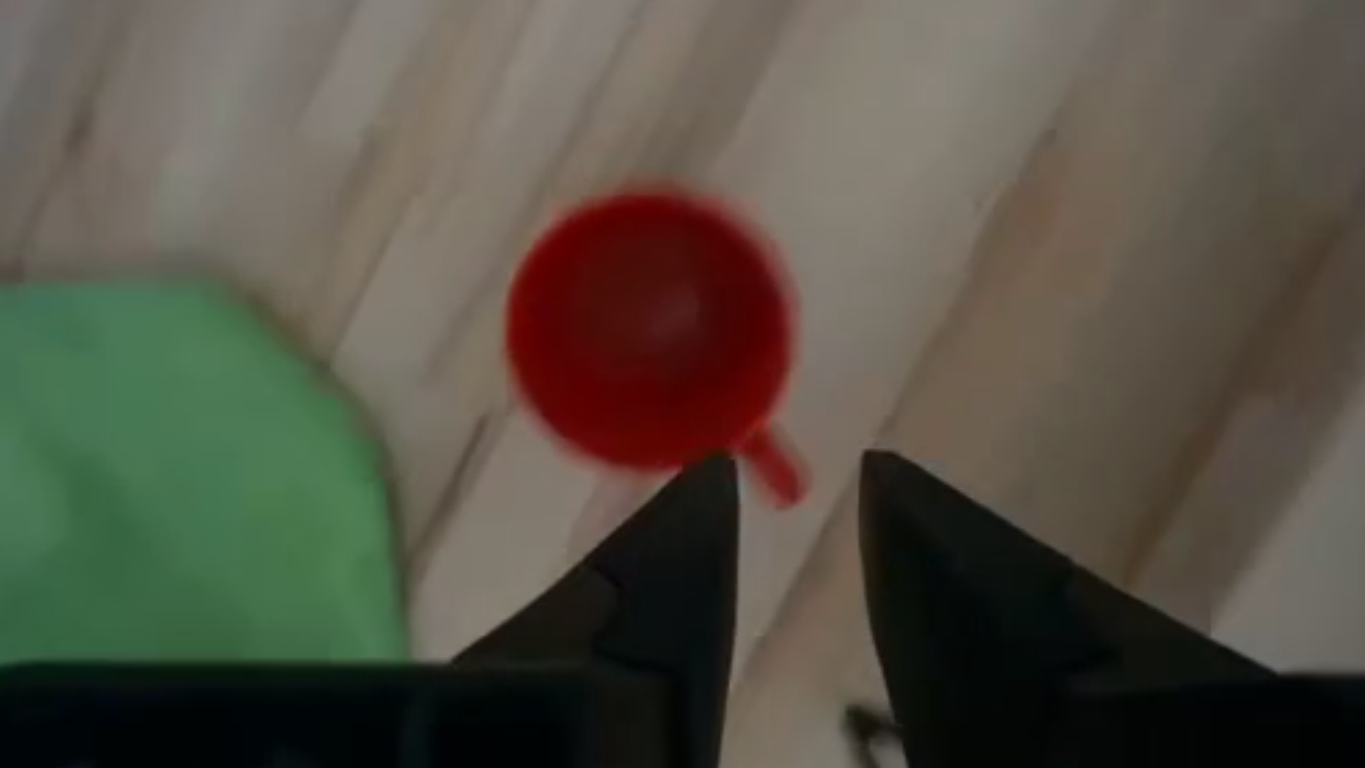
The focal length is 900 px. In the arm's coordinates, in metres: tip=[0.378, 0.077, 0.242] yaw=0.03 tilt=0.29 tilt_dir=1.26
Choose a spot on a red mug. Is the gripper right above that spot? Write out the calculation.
Red mug: pixel (650, 309)
Where the gripper would land: (700, 346)
Error right in the image ≈ -0.019 m
Error up in the image ≈ 0.015 m
Image right, in the arm's axes = (cos(yaw), sin(yaw)) = (cos(0.03), sin(0.03)) = (1.000, 0.030)
Image up, in the arm's axes = (-sin(yaw), cos(yaw)) = (-0.030, 1.000)
Move = error right * image right + error up * image up = -0.019 * (1.000, 0.030) + 0.015 * (-0.030, 1.000) = (-0.019, 0.014) m
New position = tip + move = (0.378, 0.077) + (-0.019, 0.014) = (0.359, 0.091) m
Length of the move = sqrt((-0.019)^2 + 0.014^2) = 0.024 m
Lined up (within 0.02 m)? 0.024 >= 0.02, so no
